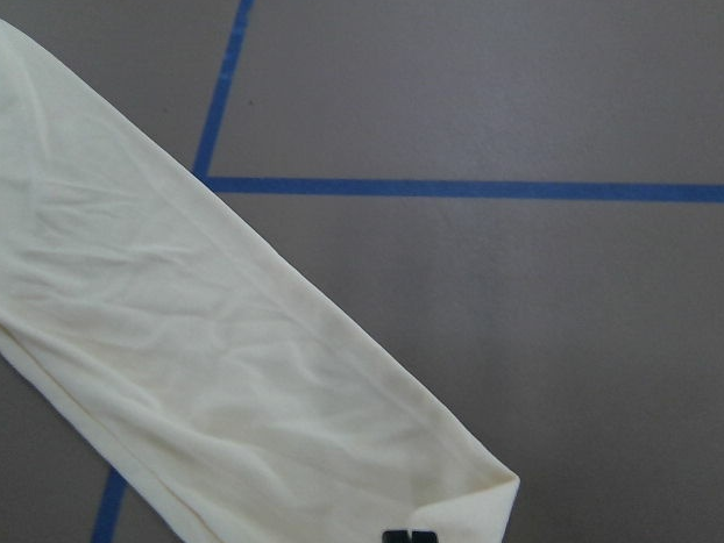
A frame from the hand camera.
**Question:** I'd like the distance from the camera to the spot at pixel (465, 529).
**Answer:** The photo places the spot at pixel (465, 529) at a depth of 19.8 cm.

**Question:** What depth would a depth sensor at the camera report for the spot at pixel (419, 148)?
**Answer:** Along the camera's viewing axis, the spot at pixel (419, 148) is 29.1 cm out.

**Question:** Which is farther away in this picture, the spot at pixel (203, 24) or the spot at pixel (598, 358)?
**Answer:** Seen from the camera, of the spot at pixel (203, 24) and the spot at pixel (598, 358) the further one is the spot at pixel (203, 24).

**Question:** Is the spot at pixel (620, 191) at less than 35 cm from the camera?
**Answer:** yes

